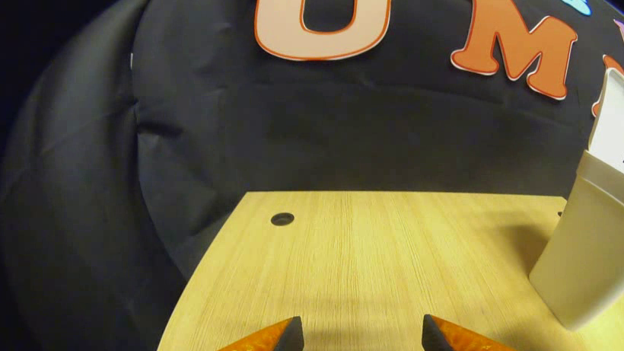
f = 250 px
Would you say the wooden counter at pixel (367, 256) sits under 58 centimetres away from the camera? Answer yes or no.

Yes.

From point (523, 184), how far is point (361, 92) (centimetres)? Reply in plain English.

Approximately 58.0 centimetres.

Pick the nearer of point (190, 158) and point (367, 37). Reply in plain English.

Point (367, 37) is closer to the camera.

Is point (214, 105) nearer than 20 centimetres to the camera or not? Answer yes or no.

No.

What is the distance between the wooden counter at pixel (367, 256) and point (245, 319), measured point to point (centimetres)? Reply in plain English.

Somewhere around 24.3 centimetres.

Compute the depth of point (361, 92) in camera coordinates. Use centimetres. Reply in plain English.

Its depth is about 51.7 centimetres.

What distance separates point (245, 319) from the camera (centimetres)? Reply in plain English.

I'd estimate 29.2 centimetres.

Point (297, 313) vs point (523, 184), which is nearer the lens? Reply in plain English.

The closer one is point (297, 313).

